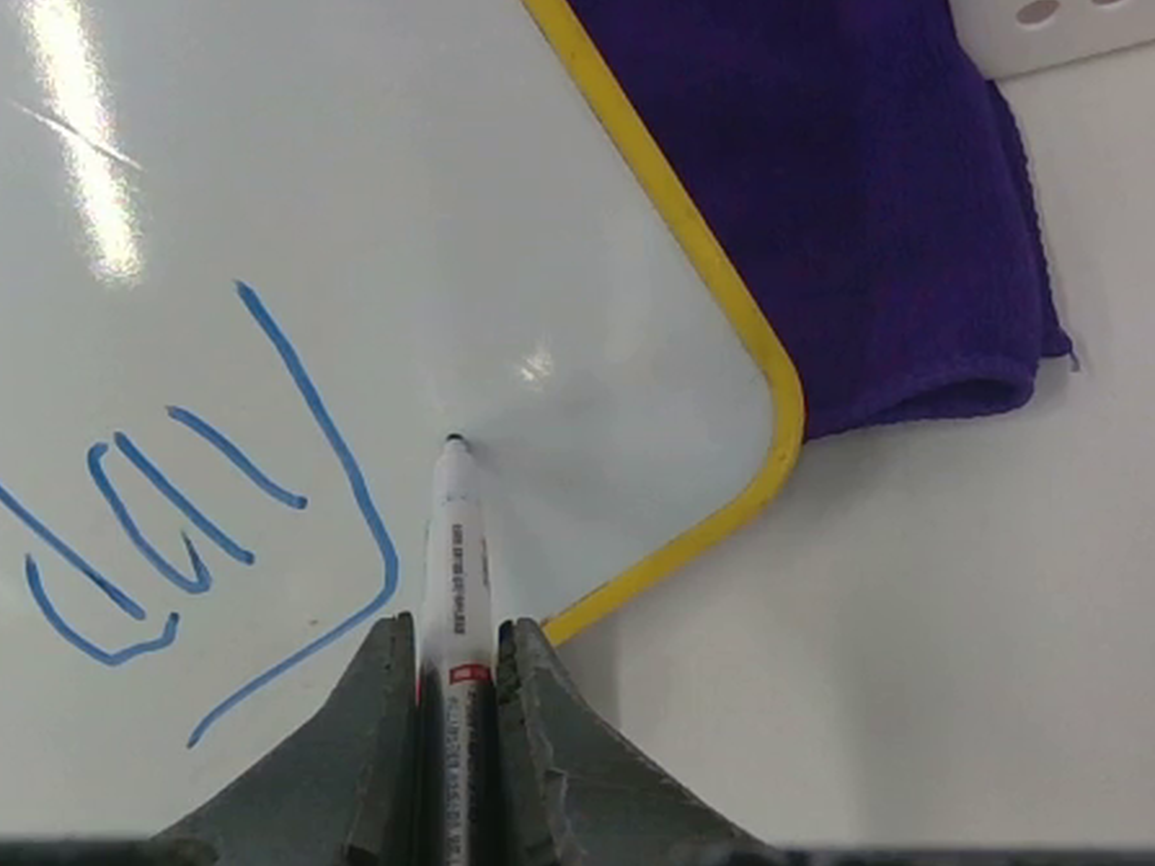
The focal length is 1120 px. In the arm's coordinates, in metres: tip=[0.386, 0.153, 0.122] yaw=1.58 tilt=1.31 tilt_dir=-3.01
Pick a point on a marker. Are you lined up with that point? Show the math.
Marker: pixel (453, 626)
Spot straight below the gripper: (460, 639)
Error right in the image ~ 0.004 m
Error up in the image ~ -0.001 m
Image right, in the arm's axes = (cos(yaw), sin(yaw)) = (cos(1.58), sin(1.58)) = (-0.009, 1.000)
Image up, in the arm's axes = (-sin(yaw), cos(yaw)) = (-1.000, -0.009)
Move = error right * image right + error up * image up = 0.004 * (-0.009, 1.000) + (-0.001) * (-1.000, -0.009) = (0.001, 0.004) m
Goal = tip + move = (0.386, 0.153) + (0.001, 0.004) = (0.387, 0.157) m
Distance to move = sqrt(0.001**2 + 0.004**2) = 0.004 m
Lined up (within 0.02 m)? 0.004 < 0.02, so yes
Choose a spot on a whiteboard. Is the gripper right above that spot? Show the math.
Whiteboard: pixel (158, 200)
Spot straight below the gripper: (460, 639)
Error right in the image ~ -0.050 m
Error up in the image ~ 0.079 m
Image right, in the arm's axes = (cos(yaw), sin(yaw)) = (cos(1.58), sin(1.58)) = (-0.009, 1.000)
Image up, in the arm's axes = (-sin(yaw), cos(yaw)) = (-1.000, -0.009)
Move = error right * image right + error up * image up = -0.050 * (-0.009, 1.000) + 0.079 * (-1.000, -0.009) = (-0.079, -0.051) m
Goal = tip + move = (0.386, 0.153) + (-0.079, -0.051) = (0.307, 0.102) m
Distance to move = sqrt((-0.079)**2 + (-0.051)**2) = 0.094 m
Lined up (within 0.02 m)? 0.094 >= 0.02, so no
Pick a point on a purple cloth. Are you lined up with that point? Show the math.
Purple cloth: pixel (830, 146)
Spot straight below the gripper: (460, 639)
Error right in the image ~ 0.051 m
Error up in the image ~ 0.139 m
Image right, in the arm's axes = (cos(yaw), sin(yaw)) = (cos(1.58), sin(1.58)) = (-0.009, 1.000)
Image up, in the arm's axes = (-sin(yaw), cos(yaw)) = (-1.000, -0.009)
Move = error right * image right + error up * image up = 0.051 * (-0.009, 1.000) + 0.139 * (-1.000, -0.009) = (-0.139, 0.050) m
Goal = tip + move = (0.386, 0.153) + (-0.139, 0.050) = (0.247, 0.203) m
Distance to move = sqrt((-0.139)**2 + 0.050**2) = 0.148 m
Lined up (within 0.02 m)? 0.148 >= 0.02, so no
